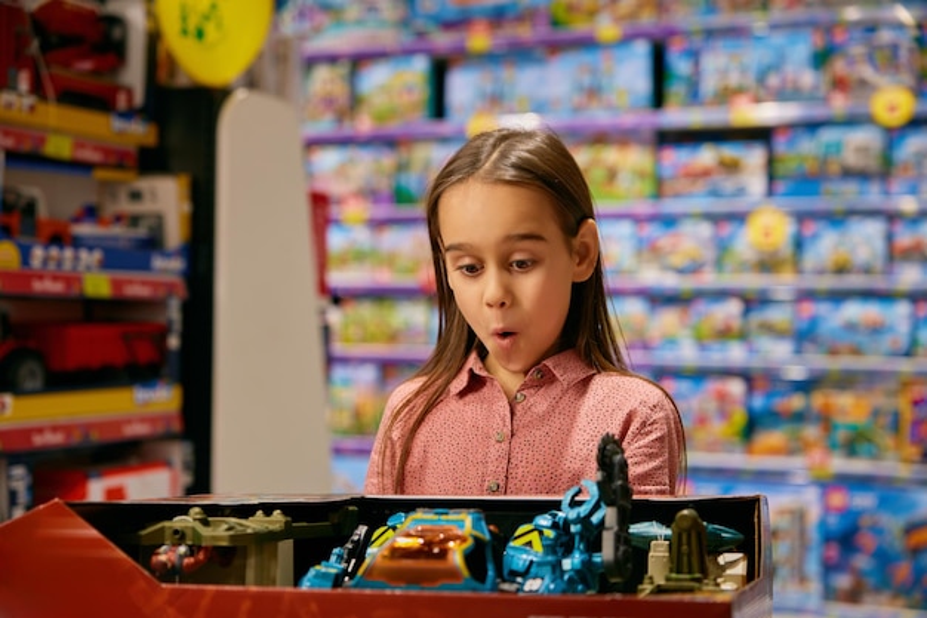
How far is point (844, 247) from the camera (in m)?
5.051
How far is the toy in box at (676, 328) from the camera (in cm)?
534.8
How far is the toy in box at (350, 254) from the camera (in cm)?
597.7
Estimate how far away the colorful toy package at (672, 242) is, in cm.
532.8
